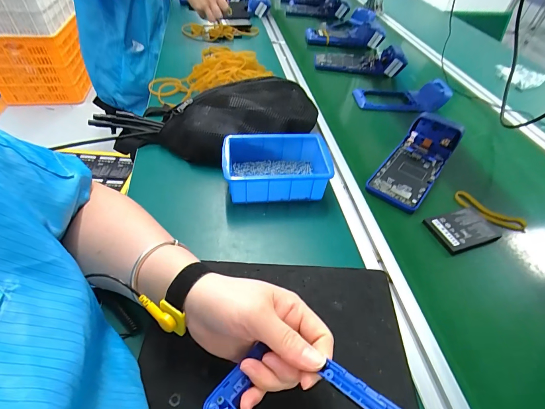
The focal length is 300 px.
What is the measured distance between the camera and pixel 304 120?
1.640 ft

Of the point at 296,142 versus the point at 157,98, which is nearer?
the point at 296,142

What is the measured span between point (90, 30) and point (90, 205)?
0.690 meters

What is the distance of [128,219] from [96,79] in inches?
29.61

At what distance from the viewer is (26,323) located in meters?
0.159

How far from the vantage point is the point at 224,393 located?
218mm

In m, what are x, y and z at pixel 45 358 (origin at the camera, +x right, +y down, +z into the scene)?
(-0.115, 0.078, 0.153)

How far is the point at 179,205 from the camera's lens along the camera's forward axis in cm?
42.2

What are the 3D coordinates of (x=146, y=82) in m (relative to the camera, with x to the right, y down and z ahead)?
(-0.342, -0.333, 0.819)

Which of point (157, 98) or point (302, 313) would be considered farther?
point (157, 98)

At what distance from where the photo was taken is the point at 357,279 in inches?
13.54

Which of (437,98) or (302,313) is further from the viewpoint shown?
(437,98)

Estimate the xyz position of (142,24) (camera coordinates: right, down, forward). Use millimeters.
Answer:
(-334, -463, 773)

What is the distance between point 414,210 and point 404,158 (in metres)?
0.112

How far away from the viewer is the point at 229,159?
18.17 inches

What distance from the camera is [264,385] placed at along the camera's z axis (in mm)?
218

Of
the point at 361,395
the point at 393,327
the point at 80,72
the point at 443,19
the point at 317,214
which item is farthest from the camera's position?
the point at 80,72

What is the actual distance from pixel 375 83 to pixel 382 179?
17.83 inches

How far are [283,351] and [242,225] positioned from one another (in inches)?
8.39

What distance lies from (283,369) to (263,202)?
24.3 cm

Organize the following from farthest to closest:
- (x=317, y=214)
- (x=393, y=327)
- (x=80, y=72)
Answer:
(x=80, y=72)
(x=317, y=214)
(x=393, y=327)

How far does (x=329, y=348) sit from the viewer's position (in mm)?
227

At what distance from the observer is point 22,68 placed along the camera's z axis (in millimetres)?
1481
